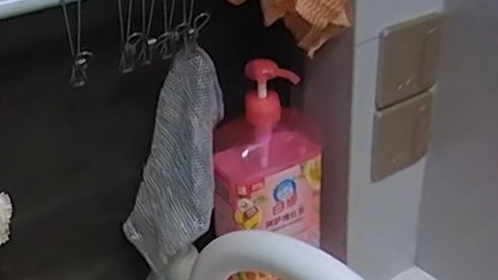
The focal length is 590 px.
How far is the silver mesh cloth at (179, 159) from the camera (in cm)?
57.4
